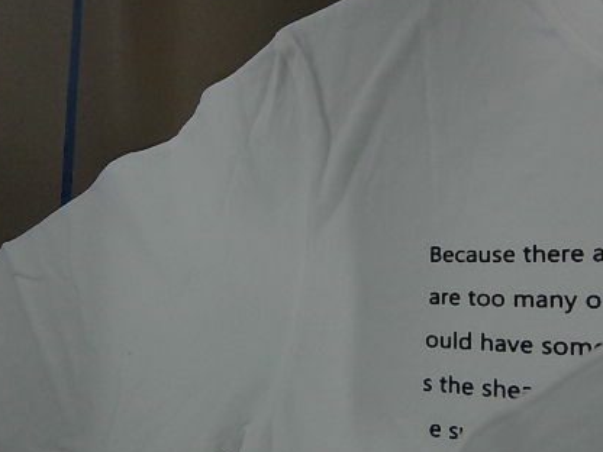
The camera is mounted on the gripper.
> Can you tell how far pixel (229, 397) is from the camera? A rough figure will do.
around 407 mm
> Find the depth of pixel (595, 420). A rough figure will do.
around 236 mm
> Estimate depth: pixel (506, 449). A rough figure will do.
around 226 mm
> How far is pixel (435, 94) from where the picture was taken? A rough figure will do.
around 370 mm
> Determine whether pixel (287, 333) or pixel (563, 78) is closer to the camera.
pixel (563, 78)
